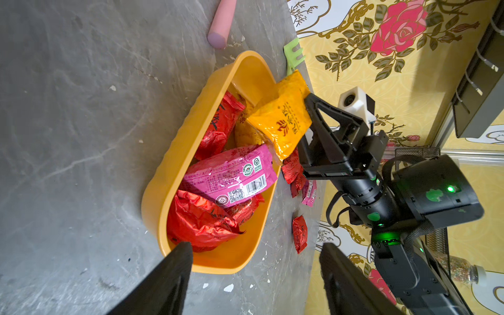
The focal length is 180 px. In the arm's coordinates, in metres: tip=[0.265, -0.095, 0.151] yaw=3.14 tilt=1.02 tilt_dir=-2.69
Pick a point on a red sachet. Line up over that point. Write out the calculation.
Red sachet: at (214, 140)
Spot straight below the gripper: (151, 206)
Gap right in the picture ~ 0.075 m
Gap up in the picture ~ 0.054 m
Picture right, in the arm's axes = (cos(yaw), sin(yaw)) = (cos(3.14), sin(3.14)) = (-1.000, 0.002)
Picture up, in the arm's axes = (-sin(yaw), cos(yaw)) = (-0.002, -1.000)
Move = gap right * picture right + gap up * picture up = 0.075 * (-1.000, 0.002) + 0.054 * (-0.002, -1.000) = (-0.075, -0.054) m
New position = tip + move = (0.265, -0.095) + (-0.075, -0.054) = (0.190, -0.149) m
Length of the move = sqrt((-0.075)**2 + (-0.054)**2) = 0.092 m
Lined up already (within 0.02 m)? 0.092 >= 0.02, so no
